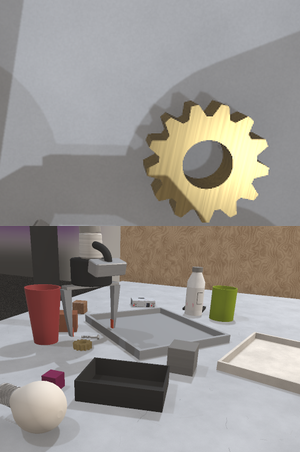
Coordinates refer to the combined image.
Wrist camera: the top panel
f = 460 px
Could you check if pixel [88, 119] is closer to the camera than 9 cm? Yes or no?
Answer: no
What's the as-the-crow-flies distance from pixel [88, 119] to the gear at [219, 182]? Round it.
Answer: about 4 cm
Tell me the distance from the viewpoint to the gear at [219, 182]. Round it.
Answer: about 14 cm
